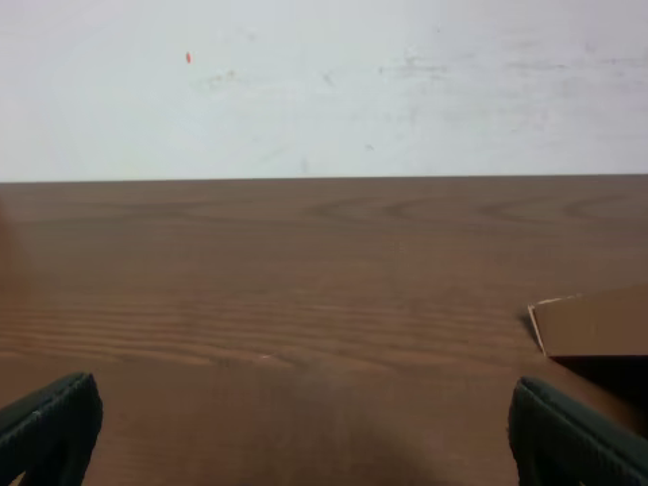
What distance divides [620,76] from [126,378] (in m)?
0.605

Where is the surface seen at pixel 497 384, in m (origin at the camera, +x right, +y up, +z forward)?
(0.119, -0.097, 0.307)

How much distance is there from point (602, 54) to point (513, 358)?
0.392m

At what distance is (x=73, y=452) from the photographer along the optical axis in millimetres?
84

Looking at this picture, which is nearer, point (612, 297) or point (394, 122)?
point (612, 297)

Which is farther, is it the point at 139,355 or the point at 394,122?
the point at 394,122

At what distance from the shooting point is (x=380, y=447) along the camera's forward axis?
0.878 ft

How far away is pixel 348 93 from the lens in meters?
0.545

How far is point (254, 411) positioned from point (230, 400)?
0.066 ft

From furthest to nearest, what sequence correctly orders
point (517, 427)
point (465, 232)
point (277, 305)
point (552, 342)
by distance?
1. point (465, 232)
2. point (277, 305)
3. point (552, 342)
4. point (517, 427)

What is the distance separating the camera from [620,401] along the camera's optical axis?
0.294 metres

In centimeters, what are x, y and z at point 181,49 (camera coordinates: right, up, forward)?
(-17.5, 23.8, 52.8)

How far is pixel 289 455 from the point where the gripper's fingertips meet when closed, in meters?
0.194

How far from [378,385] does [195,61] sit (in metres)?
0.443

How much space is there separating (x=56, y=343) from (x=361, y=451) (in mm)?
259

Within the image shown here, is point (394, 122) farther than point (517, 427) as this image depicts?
Yes

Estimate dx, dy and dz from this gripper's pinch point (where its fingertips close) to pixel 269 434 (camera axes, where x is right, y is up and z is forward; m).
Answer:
(-0.028, -0.087, 0.181)

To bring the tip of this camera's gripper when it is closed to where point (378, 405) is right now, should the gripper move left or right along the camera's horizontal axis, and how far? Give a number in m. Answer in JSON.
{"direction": "right", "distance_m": 0.043}

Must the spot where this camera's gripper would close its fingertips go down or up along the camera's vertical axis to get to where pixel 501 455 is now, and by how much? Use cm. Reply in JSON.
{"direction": "down", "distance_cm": 9.1}

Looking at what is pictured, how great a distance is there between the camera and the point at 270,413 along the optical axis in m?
0.289

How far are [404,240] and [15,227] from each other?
0.470m

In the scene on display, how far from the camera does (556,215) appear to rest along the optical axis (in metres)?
0.505

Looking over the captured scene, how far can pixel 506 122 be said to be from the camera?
55.5cm

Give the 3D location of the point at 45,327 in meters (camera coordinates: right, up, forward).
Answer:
(-0.241, -0.073, 0.363)

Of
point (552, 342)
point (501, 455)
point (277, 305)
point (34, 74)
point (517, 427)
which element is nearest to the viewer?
point (517, 427)

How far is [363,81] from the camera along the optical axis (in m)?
0.537

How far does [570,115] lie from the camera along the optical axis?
0.548 m
